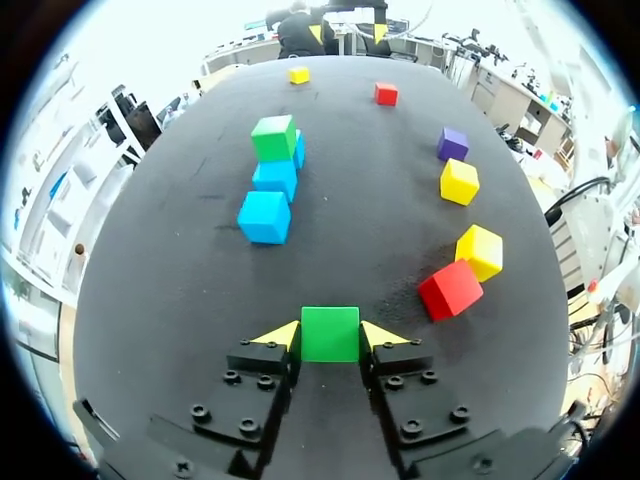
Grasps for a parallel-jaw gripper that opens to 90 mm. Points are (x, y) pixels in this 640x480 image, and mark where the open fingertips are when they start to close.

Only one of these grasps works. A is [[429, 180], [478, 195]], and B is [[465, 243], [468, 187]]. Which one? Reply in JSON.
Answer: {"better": "A", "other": "finger_hits_object"}

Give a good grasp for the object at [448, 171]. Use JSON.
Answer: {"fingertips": [[431, 179], [476, 196]]}

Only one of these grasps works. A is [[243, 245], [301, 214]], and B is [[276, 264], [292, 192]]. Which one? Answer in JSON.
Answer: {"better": "A", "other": "blocked"}

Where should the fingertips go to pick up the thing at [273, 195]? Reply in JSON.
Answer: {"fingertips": [[237, 229], [304, 222]]}

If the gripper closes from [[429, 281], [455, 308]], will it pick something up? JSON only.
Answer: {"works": false, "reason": "too_narrow"}

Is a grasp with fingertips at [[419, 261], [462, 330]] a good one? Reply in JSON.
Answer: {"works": true}

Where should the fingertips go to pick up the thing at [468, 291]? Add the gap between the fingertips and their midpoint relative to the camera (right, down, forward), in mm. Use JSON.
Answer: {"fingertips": [[431, 268], [456, 320]], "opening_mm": 44, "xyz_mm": [83, 36, 133]}

